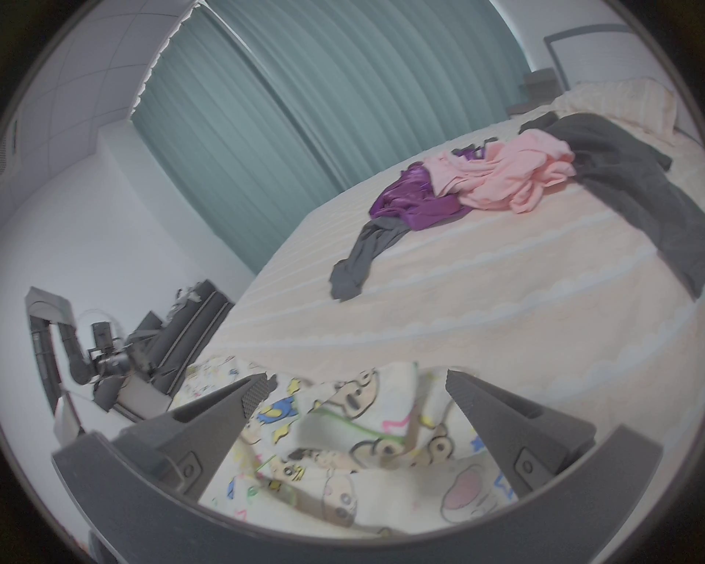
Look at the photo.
Operator: Estimate the distance from the camera to the point at (x=471, y=140).
(a) 0.601 meters (b) 0.277 meters
Robot: a
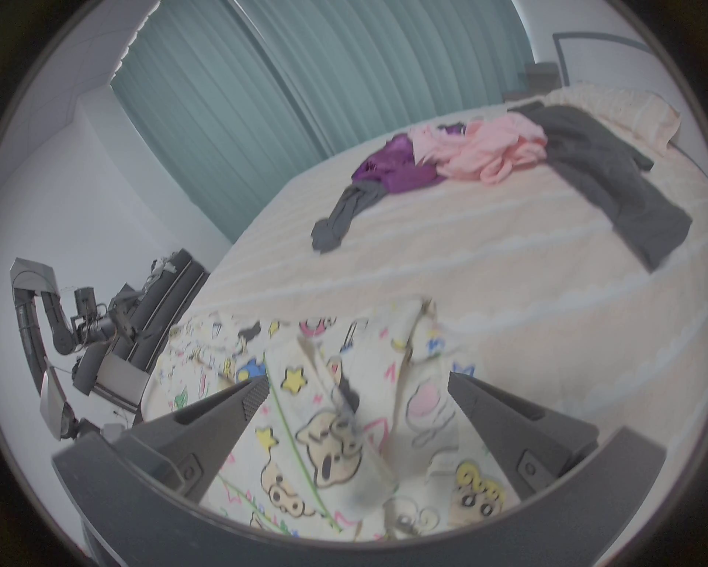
Operator: Estimate the distance from the camera to the point at (x=259, y=178).
(a) 1.489 meters (b) 3.251 meters (c) 7.098 meters
Robot: a
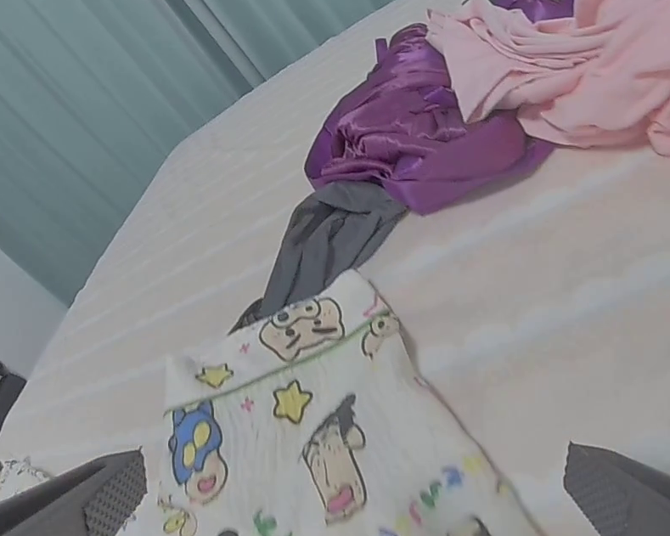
Operator: Estimate the distance from the camera to the point at (x=96, y=275).
(a) 1.506 meters (b) 0.793 meters (c) 5.434 meters (d) 2.860 meters
Robot: b
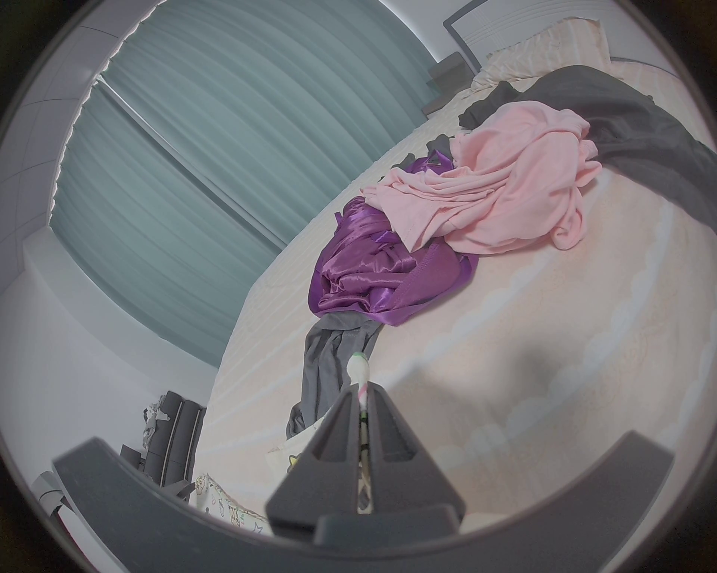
Operator: Estimate the distance from the camera to the point at (x=283, y=222).
(a) 1.838 meters (b) 1.222 meters
Robot: b
